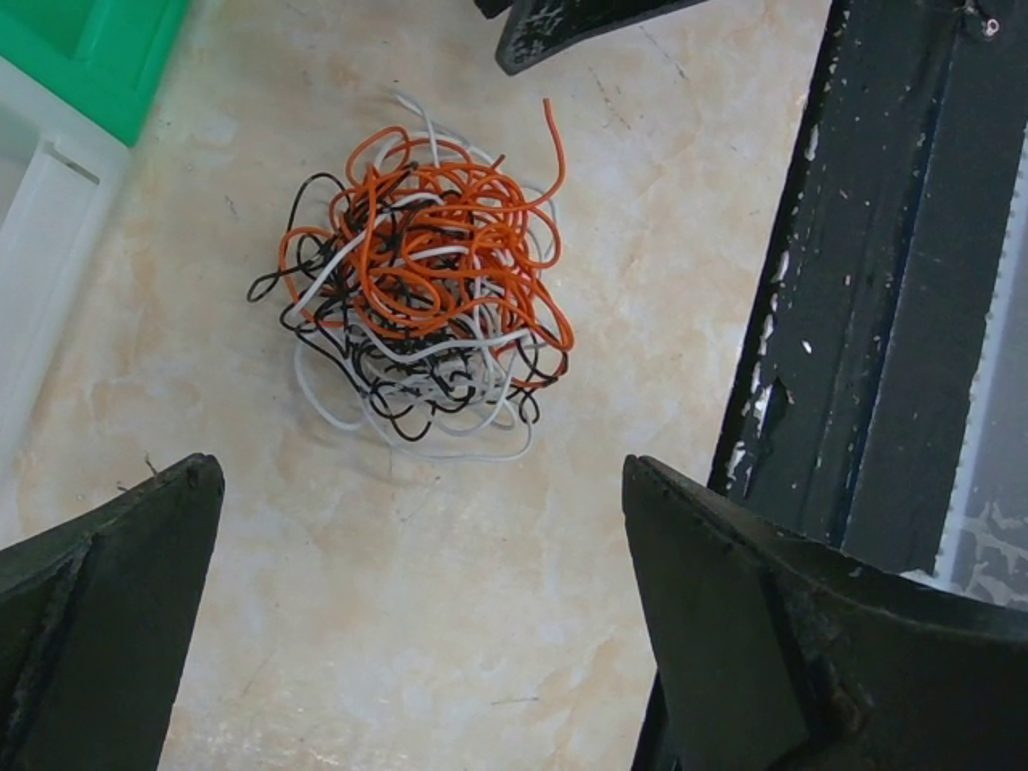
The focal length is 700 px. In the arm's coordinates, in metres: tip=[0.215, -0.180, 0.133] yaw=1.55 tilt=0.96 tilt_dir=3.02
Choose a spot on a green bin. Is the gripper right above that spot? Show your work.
Green bin: at (89, 47)
Going straight down, the gripper lands at: (371, 461)
Error right in the picture ≈ -0.095 m
Error up in the picture ≈ 0.130 m
Picture right, in the arm's axes = (cos(yaw), sin(yaw)) = (cos(1.55), sin(1.55)) = (0.021, 1.000)
Picture up, in the arm's axes = (-sin(yaw), cos(yaw)) = (-1.000, 0.021)
Move = error right × picture right + error up × picture up = -0.095 × (0.021, 1.000) + 0.130 × (-1.000, 0.021) = (-0.132, -0.092) m
Goal = tip + move = (0.215, -0.180) + (-0.132, -0.092) = (0.083, -0.272) m
Distance to move = √((-0.132)² + (-0.092)²) = 0.161 m
Lined up (within 0.02 m)? 0.161 ≥ 0.02, so no
